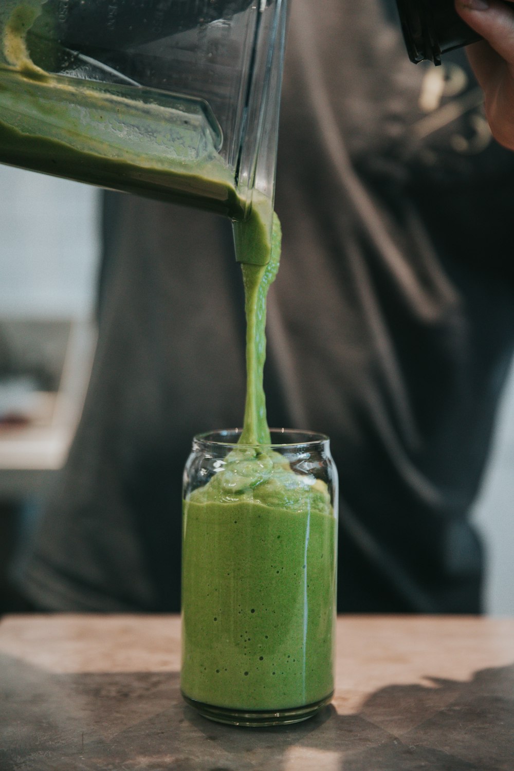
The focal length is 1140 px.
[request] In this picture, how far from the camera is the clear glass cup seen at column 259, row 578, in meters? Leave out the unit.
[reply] 0.508
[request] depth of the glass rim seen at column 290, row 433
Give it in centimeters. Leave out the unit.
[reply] 56.8
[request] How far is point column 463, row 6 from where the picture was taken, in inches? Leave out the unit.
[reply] 19.6
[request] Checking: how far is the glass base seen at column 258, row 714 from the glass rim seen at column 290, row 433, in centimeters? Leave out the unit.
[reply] 13.8
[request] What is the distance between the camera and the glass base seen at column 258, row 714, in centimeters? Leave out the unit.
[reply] 50.8
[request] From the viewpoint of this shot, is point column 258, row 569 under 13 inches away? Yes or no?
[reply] no
